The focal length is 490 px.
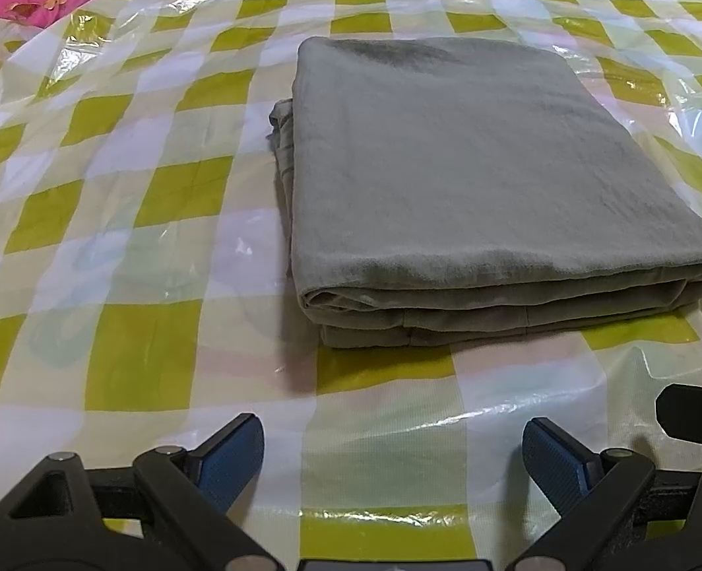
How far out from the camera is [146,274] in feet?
0.79

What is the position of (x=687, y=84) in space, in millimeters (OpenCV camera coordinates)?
(289, -183, 331)

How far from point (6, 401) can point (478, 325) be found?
22.7 centimetres

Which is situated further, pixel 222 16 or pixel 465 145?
pixel 222 16

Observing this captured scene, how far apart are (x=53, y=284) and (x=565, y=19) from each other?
0.50 m

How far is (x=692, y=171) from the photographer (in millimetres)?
268

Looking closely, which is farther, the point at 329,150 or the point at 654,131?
the point at 654,131

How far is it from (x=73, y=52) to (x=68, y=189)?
28.9 cm

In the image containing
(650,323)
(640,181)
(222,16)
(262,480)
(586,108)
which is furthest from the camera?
(222,16)

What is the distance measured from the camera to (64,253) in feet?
0.86

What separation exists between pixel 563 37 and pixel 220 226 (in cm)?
34.5

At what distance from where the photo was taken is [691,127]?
301 millimetres

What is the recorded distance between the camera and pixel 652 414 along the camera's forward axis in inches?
6.18

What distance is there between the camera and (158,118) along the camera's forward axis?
1.100 ft

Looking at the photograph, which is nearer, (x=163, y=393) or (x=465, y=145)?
(x=163, y=393)

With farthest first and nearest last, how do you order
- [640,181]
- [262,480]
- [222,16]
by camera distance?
[222,16]
[640,181]
[262,480]

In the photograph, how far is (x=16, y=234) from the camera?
0.928ft

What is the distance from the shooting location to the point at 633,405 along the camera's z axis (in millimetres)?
160

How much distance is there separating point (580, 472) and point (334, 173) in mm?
154

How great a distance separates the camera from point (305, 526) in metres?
0.14

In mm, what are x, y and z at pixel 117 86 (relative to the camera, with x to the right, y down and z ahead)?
(-212, -179, 382)

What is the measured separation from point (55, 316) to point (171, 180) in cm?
10.9

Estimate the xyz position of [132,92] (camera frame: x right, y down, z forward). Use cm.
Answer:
(-19.0, -16.7, 37.2)
